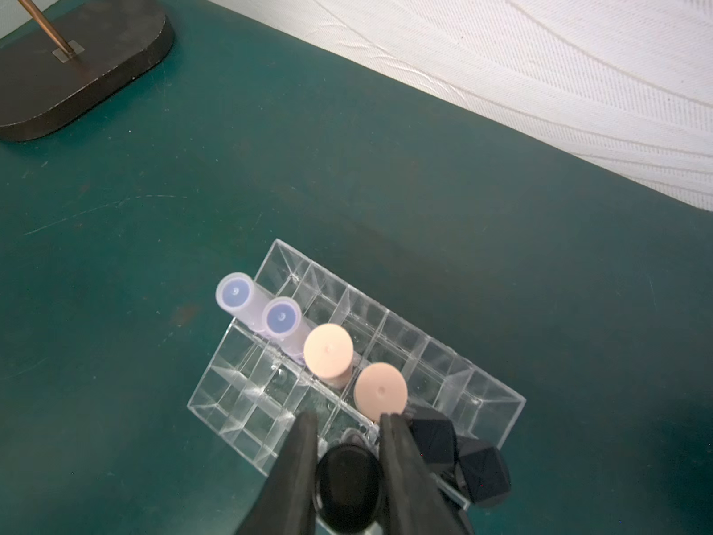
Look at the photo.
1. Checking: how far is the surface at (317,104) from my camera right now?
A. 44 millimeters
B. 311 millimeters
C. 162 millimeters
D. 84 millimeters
B. 311 millimeters
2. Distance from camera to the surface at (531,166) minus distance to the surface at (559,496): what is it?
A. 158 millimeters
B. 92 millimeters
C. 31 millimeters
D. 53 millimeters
B. 92 millimeters
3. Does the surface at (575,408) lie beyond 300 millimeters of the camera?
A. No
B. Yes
A. No
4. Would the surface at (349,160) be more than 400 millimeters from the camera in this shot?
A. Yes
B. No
B. No
